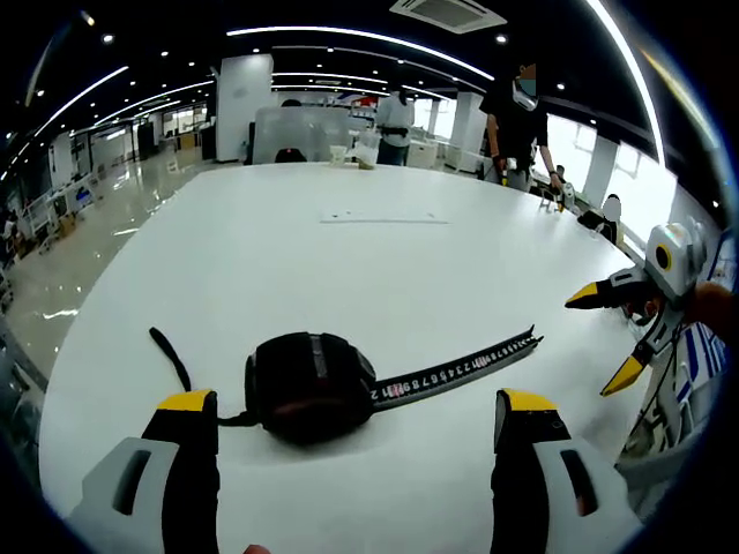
Say how far point (x=491, y=278) is from point (x=330, y=309).
A: 0.575 m B: 0.280 m
Answer: B
Which is more close to camera, point (x=330, y=309) or point (x=437, y=119)?
A: point (x=330, y=309) B: point (x=437, y=119)
Answer: A
Between point (x=261, y=149) and point (x=390, y=143), what's closest to the camera?
A: point (x=390, y=143) B: point (x=261, y=149)
Answer: B
Straight-line distance, point (x=527, y=147) to point (x=238, y=112)?
A: 2.956 m B: 5.160 m
Answer: B
How far does point (x=261, y=149) sit from point (x=390, y=143)?
A: 2.103 m B: 3.673 m C: 6.417 m
Answer: A
From where this photo was taken, how far away is point (x=527, y=147)?
A: 0.558 m B: 1.140 m C: 2.328 m
Answer: B
Now determine: point (x=238, y=112) or point (x=491, y=278), which is farther from the camera?
A: point (x=491, y=278) B: point (x=238, y=112)
Answer: B
